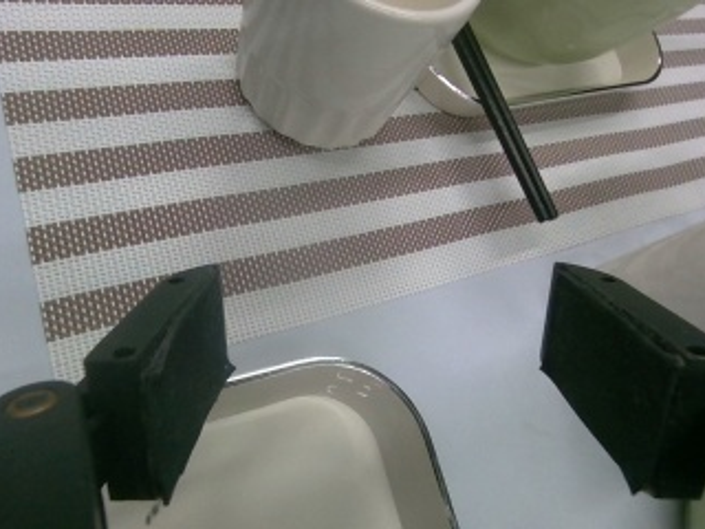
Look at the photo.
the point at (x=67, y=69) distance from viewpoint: 6 inches
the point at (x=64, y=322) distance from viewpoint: 5 inches
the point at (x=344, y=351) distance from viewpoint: 6 inches
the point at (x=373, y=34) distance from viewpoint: 5 inches
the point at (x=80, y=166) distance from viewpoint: 6 inches
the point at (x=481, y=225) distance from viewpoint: 8 inches
